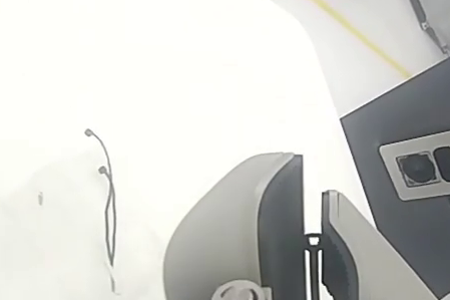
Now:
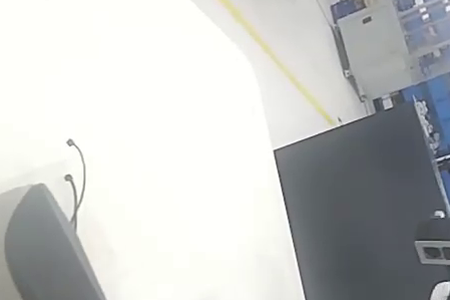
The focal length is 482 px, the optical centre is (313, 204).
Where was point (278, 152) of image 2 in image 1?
[345, 118]
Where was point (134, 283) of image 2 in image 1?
hidden
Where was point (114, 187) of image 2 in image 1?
[153, 172]
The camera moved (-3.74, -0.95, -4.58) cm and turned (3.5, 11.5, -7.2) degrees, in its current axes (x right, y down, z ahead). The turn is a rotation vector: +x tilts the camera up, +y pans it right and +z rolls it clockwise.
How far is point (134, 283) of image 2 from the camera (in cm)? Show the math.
In image 1: hidden, so can't triangulate
Estimated depth ≈ 41.2 cm
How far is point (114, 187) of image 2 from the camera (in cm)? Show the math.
In image 1: (153, 172)
Lens distortion: small
Without the rotation = (153, 172) rotated by (-3.5, -11.5, 7.2) degrees = (41, 172)
Parallax in x = 41 - 114 = -73 px
Pixels from centre = 41 - 313 = -272 px
Depth = (focal length * move right - pixels from centre * move ahead) / parallax = (482 * (-3.74) - (-272) * (-4.58)) / (-73) = (-1802.68 - 1245.76) / (-73) = -3048.44 / (-73) = 41.8 cm
